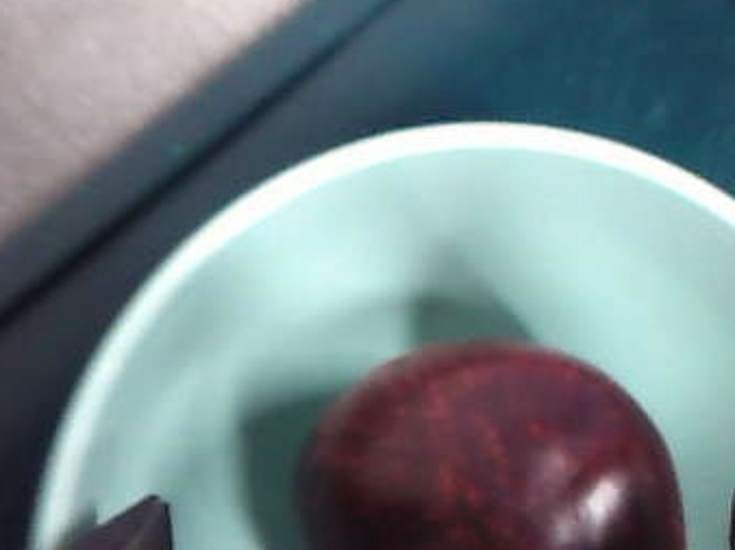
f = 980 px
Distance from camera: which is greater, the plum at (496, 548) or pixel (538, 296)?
Pixel (538, 296) is more distant.
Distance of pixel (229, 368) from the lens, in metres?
That's 0.171 m.
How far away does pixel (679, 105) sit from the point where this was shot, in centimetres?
Close to 21.4 cm.
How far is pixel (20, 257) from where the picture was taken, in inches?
Roughly 7.4 in from the viewpoint.
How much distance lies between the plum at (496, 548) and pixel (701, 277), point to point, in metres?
Somewhere around 0.062 m.
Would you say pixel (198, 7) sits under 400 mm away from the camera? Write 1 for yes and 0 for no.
1
